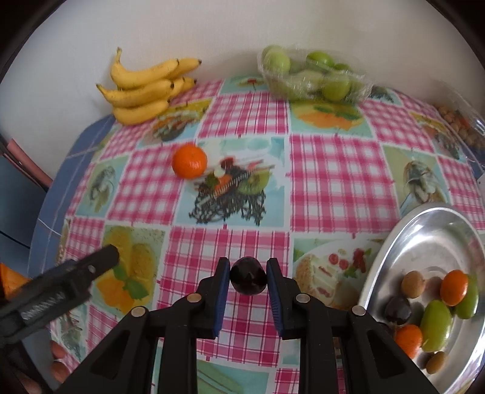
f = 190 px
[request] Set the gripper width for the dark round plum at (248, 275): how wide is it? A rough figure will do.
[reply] ~2 cm
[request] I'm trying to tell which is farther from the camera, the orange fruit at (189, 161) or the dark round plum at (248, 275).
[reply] the orange fruit
